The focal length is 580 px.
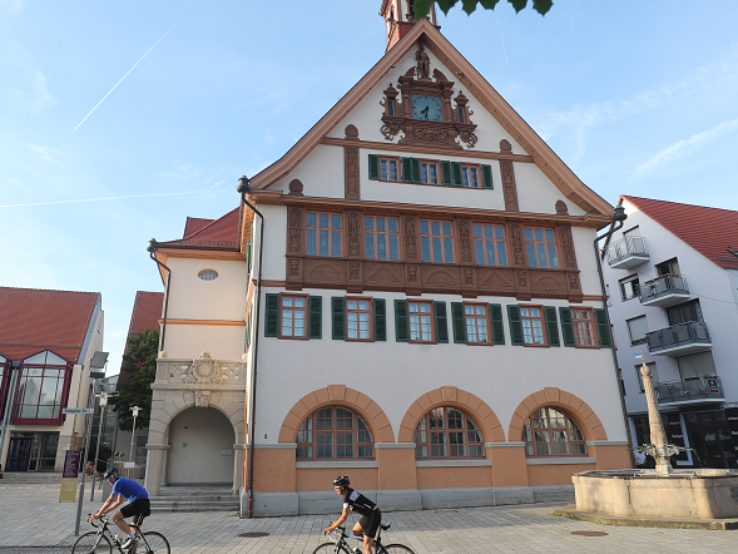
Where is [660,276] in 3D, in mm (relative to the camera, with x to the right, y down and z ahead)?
(16589, -98, 34451)

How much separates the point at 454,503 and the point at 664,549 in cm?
864

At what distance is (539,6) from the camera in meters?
2.67

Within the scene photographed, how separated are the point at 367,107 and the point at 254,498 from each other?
14774 mm

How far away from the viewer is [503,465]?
66.3 feet

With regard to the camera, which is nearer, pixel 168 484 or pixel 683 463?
pixel 168 484

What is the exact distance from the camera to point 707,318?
31.9m

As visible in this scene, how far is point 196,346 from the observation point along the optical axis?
2368 centimetres

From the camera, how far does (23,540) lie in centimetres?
1390

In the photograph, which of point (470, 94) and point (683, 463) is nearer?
point (470, 94)

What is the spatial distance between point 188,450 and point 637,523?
54.5 feet

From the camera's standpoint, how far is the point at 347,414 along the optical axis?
19.7 meters

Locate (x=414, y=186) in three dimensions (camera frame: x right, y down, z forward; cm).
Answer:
(168, -350, 2212)

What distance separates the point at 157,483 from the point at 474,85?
19.8 m

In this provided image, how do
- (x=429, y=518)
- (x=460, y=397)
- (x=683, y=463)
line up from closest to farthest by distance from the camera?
(x=429, y=518) → (x=460, y=397) → (x=683, y=463)

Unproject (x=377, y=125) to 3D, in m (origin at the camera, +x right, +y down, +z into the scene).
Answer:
(0.30, -5.94, 22.46)

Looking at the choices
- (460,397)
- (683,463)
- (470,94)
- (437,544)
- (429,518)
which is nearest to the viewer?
(437,544)

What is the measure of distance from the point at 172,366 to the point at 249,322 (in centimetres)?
398

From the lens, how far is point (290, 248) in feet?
66.6

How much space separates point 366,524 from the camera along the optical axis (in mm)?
8301

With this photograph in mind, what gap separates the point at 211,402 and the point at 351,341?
6.20 m

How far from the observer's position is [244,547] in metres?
12.7

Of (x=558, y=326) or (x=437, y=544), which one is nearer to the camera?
(x=437, y=544)
